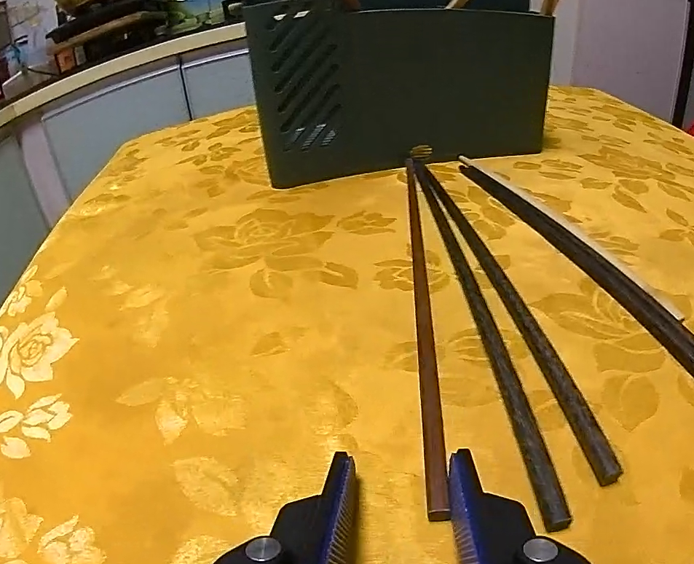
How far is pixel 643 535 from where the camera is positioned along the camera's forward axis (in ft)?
0.299

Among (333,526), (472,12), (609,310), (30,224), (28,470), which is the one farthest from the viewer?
(30,224)

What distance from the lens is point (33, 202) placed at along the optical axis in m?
0.906

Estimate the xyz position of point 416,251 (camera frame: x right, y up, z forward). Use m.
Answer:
(0.034, 0.015, 0.217)

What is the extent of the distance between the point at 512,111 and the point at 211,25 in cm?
90.7

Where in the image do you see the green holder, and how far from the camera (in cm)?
(406, 69), 26.4 cm

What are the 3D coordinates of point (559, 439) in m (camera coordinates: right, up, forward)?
(0.067, -0.048, 0.124)

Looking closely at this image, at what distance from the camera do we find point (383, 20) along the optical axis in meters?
0.242

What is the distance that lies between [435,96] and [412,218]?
10.0cm

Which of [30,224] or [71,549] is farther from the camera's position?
[30,224]

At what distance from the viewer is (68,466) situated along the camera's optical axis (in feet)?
0.442

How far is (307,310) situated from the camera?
0.189 m

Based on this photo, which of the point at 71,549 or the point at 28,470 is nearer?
the point at 71,549

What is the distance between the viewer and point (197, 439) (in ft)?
0.462

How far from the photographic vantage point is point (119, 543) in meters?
0.110

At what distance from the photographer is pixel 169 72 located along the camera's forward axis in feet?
2.810

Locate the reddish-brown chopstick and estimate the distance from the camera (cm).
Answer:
(424,346), 16.4 cm

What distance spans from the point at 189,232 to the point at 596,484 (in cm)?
24.9

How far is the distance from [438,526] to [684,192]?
31.6cm
